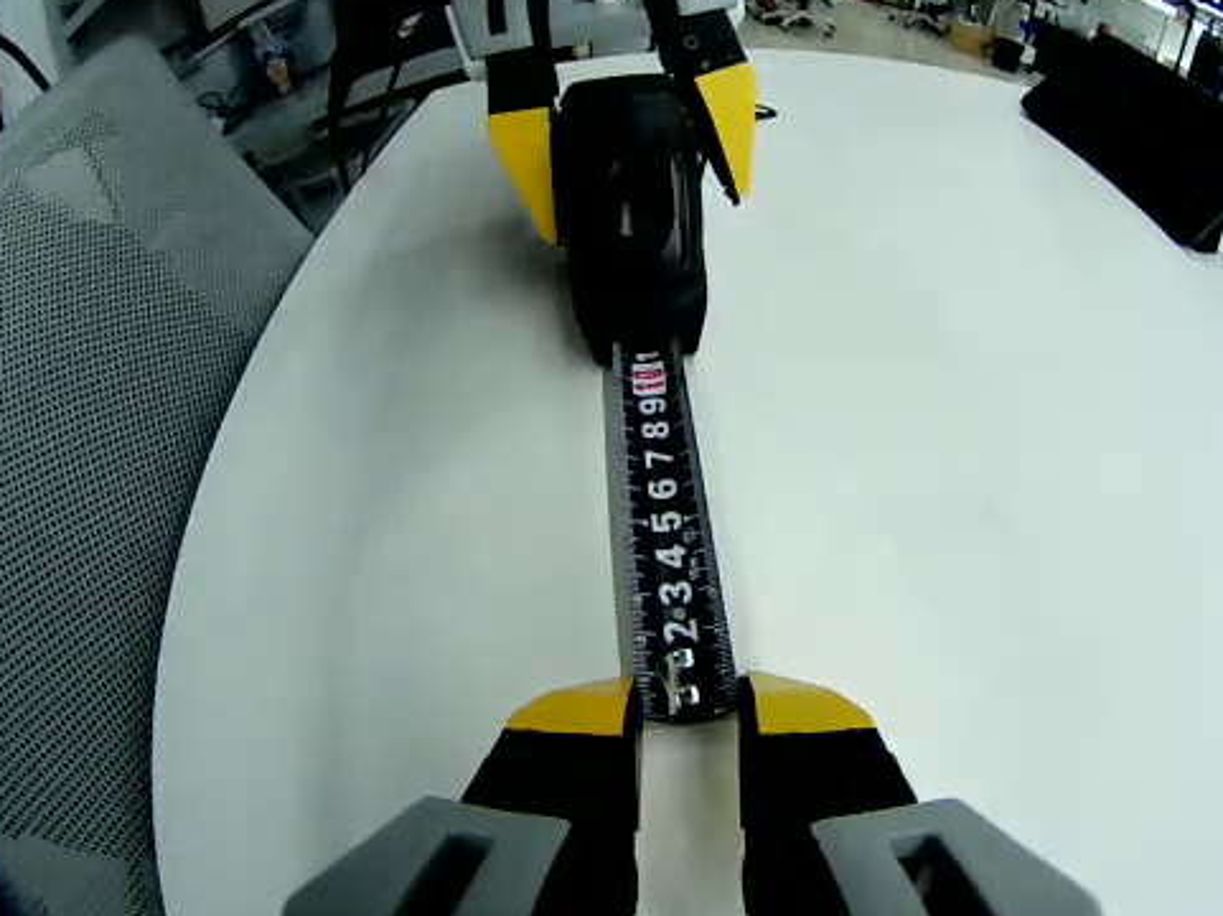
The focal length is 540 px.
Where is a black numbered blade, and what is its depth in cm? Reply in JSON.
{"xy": [685, 667], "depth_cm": 11.4}
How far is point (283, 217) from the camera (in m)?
0.25
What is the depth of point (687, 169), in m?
0.15
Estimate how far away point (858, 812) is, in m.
0.06
